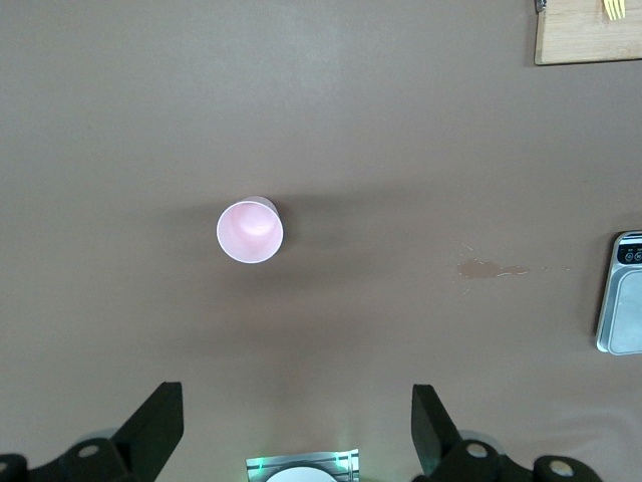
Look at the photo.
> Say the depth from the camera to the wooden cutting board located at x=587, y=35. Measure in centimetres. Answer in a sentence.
The wooden cutting board located at x=587, y=35 is at a depth of 47.8 centimetres.
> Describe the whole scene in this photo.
A pale pink cup stands on a plain greyish-brown surface, with a small puddle of liquid to its right. Part of a wooden board with a gold fork on it shows at the top right, and a flat device with a dark button panel sits at the right edge. Two black gripper fingers reach in from the bottom, with a shiny object between them.
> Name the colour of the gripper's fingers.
The gripper's fingers are black.
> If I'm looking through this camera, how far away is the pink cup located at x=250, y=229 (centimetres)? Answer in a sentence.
The estimated depth of the pink cup located at x=250, y=229 from the camera is 53.2 centimetres.
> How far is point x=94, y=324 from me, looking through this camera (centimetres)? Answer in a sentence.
The range from the camera to point x=94, y=324 is 56.5 centimetres.
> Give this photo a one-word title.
Spill
